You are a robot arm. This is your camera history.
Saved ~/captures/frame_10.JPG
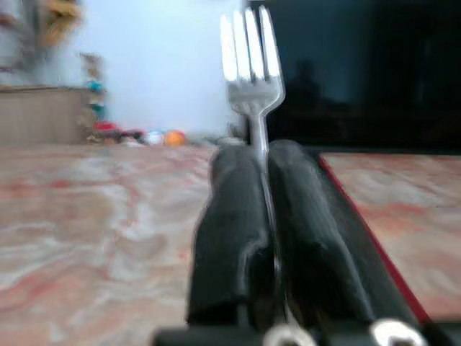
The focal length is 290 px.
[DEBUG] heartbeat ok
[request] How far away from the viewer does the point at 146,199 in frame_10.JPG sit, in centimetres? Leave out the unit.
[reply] 53.4
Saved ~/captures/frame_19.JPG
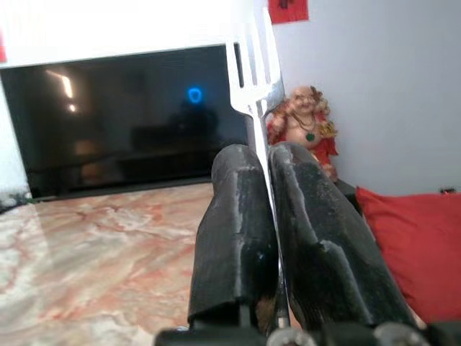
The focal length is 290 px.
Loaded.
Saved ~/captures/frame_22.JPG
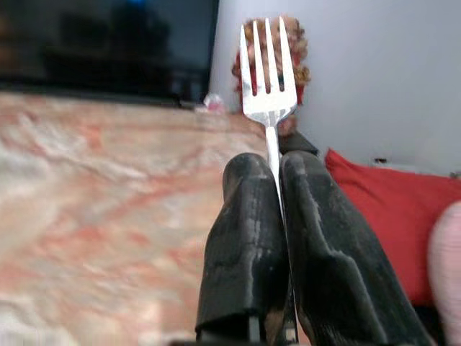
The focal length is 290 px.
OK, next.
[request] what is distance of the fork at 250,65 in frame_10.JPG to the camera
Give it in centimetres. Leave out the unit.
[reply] 12.3
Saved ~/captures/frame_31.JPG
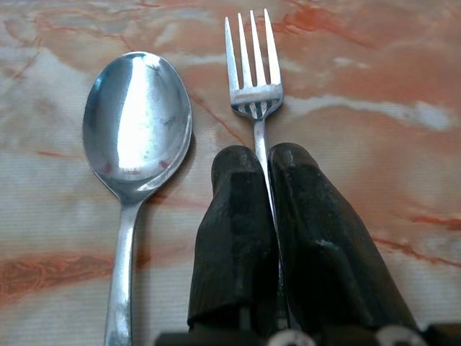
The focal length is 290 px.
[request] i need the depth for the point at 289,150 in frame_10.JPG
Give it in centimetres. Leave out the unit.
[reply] 9.1
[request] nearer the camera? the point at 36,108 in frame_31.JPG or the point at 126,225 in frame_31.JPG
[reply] point at 126,225 in frame_31.JPG
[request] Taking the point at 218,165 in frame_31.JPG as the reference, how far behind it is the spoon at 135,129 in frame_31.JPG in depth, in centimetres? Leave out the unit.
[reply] 2.0
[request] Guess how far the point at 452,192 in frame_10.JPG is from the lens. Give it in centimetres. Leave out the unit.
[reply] 55.8
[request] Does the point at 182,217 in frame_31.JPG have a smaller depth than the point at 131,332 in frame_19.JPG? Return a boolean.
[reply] True
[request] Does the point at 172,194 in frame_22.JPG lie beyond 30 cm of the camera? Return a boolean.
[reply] True
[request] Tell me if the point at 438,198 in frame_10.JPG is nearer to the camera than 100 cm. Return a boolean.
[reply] True
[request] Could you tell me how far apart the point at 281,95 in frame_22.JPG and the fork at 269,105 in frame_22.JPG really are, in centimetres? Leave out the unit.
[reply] 0.6
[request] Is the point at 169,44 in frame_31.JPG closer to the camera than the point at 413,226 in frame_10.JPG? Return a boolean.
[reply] True
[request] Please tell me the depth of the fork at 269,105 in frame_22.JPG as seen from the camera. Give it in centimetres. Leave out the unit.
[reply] 11.7
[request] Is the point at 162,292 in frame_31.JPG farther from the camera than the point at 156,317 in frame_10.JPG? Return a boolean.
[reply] False
